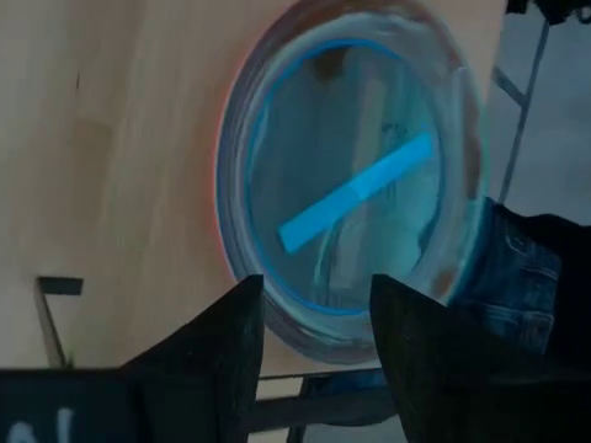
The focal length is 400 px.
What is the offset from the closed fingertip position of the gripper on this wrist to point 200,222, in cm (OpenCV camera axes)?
(-4.1, -2.0, 2.8)

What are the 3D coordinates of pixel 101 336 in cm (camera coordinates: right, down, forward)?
(-6.1, 3.6, 12.3)

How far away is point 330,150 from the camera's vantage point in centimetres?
17.7

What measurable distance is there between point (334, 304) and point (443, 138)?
0.108m

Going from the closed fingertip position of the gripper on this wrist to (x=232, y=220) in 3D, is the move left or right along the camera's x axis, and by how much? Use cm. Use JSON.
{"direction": "left", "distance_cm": 3.0}

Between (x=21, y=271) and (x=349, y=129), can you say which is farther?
(x=21, y=271)

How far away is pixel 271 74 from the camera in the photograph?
0.487 feet

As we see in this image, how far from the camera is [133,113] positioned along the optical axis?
0.403ft

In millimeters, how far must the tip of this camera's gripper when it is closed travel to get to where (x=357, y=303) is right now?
86

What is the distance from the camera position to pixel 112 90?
25.4 cm

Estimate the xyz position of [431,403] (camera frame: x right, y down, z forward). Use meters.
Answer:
(0.025, 0.033, 0.072)

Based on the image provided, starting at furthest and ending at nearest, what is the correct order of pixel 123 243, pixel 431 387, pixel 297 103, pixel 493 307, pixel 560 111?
pixel 560 111
pixel 493 307
pixel 297 103
pixel 123 243
pixel 431 387

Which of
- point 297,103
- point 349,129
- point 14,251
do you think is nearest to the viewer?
point 297,103

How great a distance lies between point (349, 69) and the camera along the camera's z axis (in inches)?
6.93

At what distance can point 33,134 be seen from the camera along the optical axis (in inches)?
9.10

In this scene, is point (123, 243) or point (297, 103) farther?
point (297, 103)

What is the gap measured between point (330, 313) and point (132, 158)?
0.106 metres

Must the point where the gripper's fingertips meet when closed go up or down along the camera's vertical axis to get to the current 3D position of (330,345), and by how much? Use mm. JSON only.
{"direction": "down", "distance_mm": 36}

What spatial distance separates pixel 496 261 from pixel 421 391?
1.960ft

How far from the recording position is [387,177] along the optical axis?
0.651ft

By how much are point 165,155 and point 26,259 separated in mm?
168

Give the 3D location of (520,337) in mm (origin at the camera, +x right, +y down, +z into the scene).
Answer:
(336, 174, 598)

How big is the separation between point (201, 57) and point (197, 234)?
0.060 metres

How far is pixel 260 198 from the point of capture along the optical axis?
150 mm

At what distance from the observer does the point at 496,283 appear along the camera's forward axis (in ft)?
1.968

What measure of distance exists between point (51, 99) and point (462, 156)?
9.45 inches

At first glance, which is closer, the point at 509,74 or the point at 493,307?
the point at 493,307
